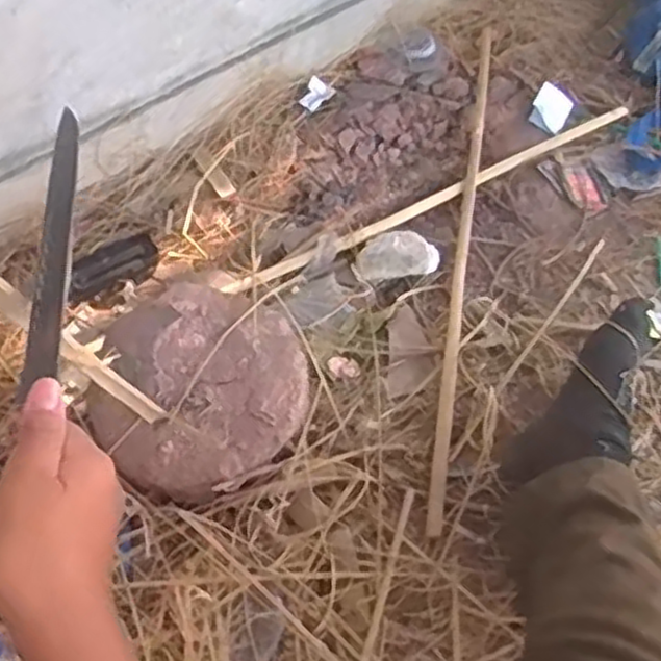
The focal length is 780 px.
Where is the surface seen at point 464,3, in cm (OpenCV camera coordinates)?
(20.7, -50.4, 119.1)

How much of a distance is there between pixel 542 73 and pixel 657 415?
55.4cm

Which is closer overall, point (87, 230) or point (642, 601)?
point (642, 601)

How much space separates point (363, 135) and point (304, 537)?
56.6cm

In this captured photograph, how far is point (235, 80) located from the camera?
1029 mm

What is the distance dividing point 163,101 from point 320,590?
616 millimetres

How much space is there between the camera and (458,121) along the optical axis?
1.107m

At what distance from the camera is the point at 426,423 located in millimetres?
857

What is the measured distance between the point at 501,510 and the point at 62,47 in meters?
0.672

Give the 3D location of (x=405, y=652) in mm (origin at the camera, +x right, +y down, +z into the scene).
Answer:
(68, 293, 717)

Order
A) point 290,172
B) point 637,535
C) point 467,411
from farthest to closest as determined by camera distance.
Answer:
point 290,172 > point 467,411 > point 637,535

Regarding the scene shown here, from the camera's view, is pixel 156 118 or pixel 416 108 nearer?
pixel 156 118

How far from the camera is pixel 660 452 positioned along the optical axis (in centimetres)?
80.6

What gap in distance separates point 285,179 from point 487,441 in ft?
1.453

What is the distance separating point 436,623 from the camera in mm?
729

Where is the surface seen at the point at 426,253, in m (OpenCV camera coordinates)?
(0.115, -0.092, 0.932)

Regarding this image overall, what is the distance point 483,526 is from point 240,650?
259 millimetres

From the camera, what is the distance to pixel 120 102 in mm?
934

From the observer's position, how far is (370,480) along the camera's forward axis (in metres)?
0.791

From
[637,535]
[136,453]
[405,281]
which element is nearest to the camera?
[637,535]

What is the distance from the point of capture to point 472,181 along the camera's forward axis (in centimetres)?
101.9

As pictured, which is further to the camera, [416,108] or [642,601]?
[416,108]

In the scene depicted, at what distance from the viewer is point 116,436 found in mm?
734
